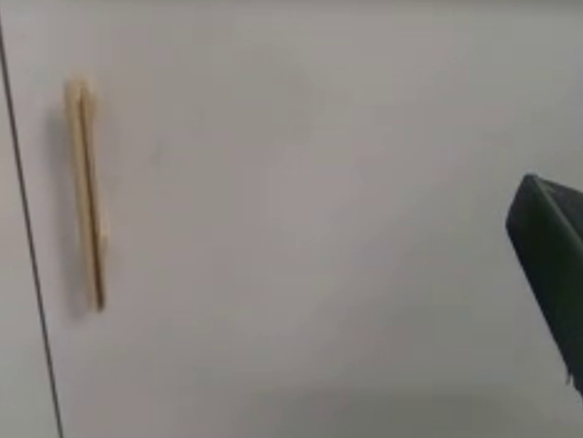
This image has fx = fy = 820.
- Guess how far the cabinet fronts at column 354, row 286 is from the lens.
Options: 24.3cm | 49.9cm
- 49.9cm
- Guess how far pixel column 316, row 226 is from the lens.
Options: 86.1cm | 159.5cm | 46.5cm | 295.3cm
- 46.5cm
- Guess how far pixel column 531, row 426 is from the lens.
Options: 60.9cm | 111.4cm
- 60.9cm
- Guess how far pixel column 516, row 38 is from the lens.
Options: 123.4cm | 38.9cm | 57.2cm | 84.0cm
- 38.9cm
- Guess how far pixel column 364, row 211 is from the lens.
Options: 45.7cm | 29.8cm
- 45.7cm
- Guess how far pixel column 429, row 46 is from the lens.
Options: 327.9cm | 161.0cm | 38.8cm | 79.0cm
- 38.8cm
